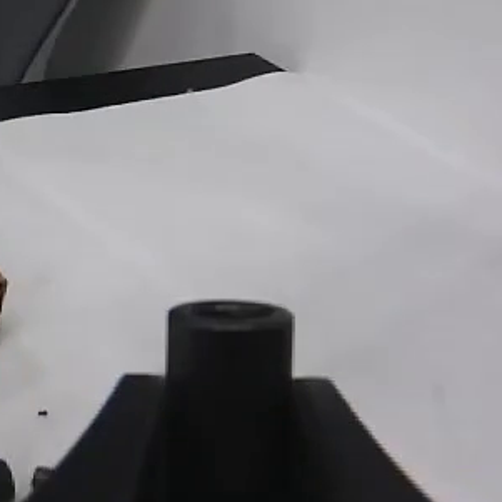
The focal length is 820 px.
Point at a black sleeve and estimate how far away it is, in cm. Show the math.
Pixel: (230, 336)
Opposite edges: (164, 438), (291, 438)
Size in the image = 291 - 164 = 127 px
Real size ≈ 1.5 cm
Depth = focal length · real size / size in the image = 820 · 1.5 / 127 = 9.7 cm
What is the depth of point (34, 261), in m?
0.463
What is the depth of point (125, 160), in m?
0.588
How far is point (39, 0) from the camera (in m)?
0.908
